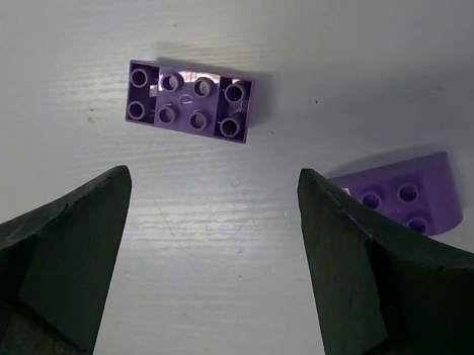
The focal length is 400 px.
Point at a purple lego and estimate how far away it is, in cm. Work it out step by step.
Location: (181, 99)
Opposite edges: (128, 91), (248, 111)
Apparent size = sqrt((248 - 128)**2 + (111 - 91)**2) = 122 px
Physical size ~ 5.9 cm
Distance from the camera = focal length * physical size / apparent size = 400 * 5.9 / 122 = 19.3 cm
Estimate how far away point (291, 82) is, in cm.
19.3
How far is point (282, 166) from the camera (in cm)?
20.2
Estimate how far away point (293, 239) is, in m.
0.209
